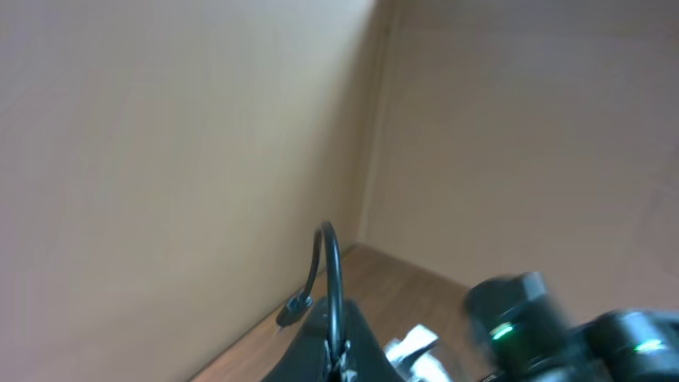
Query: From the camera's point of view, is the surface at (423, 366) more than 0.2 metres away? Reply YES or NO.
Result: YES
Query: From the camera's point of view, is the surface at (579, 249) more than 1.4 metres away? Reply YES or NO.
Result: NO
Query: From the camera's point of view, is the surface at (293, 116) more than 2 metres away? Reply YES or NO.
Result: NO
